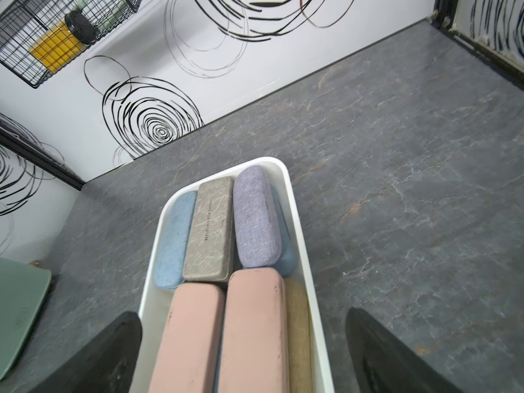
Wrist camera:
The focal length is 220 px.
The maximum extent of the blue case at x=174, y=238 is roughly 6 inches.
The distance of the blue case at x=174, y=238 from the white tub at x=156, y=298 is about 3 inches.
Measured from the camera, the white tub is 13 inches away.
